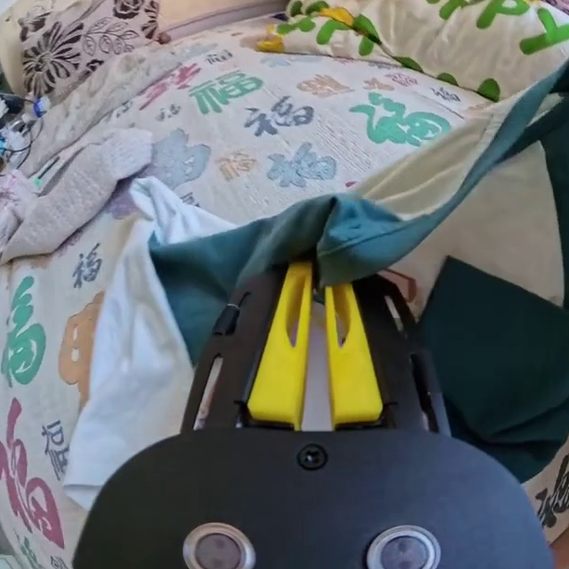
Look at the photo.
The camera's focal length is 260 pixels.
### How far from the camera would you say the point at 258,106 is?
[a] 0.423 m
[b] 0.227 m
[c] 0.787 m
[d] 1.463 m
a

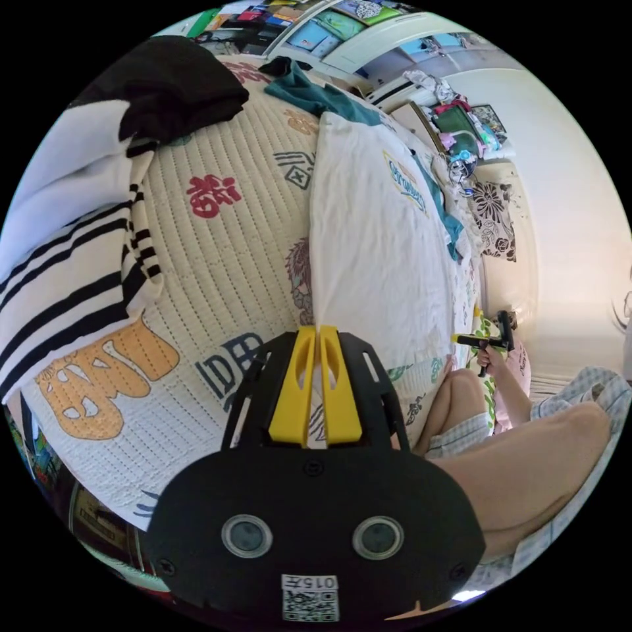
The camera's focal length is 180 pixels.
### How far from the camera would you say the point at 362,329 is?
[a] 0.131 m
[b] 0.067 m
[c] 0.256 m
c

